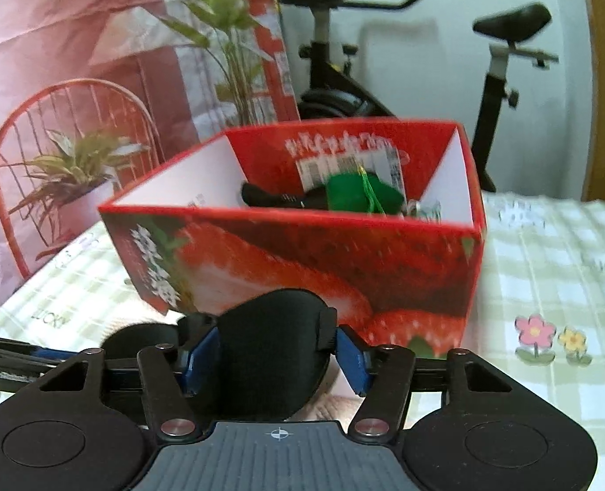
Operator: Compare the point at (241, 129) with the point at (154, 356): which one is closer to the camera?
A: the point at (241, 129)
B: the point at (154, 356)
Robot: B
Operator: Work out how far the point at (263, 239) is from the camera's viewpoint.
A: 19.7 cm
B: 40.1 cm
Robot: A
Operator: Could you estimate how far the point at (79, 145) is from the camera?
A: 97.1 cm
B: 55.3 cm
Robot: B
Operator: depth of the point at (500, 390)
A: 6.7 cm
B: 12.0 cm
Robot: A
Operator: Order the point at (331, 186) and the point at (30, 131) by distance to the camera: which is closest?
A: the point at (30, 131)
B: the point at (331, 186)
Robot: B
